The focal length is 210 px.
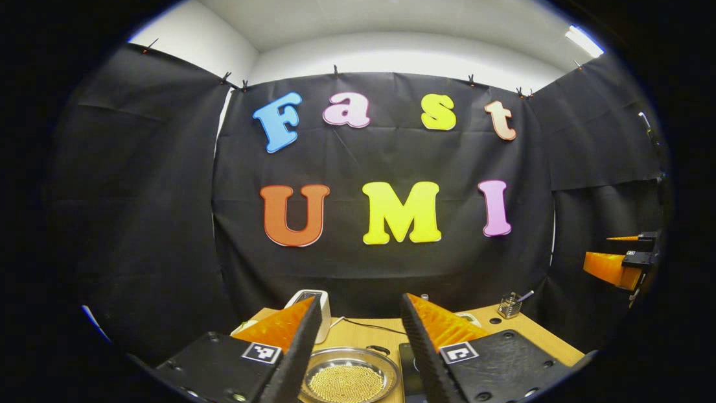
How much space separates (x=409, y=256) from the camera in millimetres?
796

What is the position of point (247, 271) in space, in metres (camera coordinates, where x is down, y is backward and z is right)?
(0.354, -0.799, -0.505)

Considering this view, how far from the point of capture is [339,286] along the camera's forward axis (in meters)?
0.784

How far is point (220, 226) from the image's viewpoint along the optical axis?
817 mm

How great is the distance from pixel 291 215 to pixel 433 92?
0.963m

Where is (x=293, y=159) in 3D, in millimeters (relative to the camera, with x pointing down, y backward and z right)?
(-207, -850, -280)

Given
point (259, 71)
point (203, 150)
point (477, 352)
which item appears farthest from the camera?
point (259, 71)

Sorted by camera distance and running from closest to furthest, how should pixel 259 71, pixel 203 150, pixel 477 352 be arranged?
1. pixel 477 352
2. pixel 203 150
3. pixel 259 71

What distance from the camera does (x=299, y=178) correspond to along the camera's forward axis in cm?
84.1

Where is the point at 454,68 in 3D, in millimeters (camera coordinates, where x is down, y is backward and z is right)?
(-943, -927, 580)

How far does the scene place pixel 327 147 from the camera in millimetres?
854

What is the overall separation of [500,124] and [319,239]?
1.103 meters

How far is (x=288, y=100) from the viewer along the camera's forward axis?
2.895ft

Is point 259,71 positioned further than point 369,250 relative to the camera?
Yes

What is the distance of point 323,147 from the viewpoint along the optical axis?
2.802 ft

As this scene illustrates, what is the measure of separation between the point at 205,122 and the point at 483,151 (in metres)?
1.355

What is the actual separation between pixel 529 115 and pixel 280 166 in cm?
144.0

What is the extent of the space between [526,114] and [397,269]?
1.265 metres

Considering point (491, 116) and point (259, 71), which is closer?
point (491, 116)

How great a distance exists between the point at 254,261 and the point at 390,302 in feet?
2.033

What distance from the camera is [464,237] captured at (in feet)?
2.570

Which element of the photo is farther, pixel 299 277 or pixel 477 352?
pixel 299 277

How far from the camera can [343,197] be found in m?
0.828
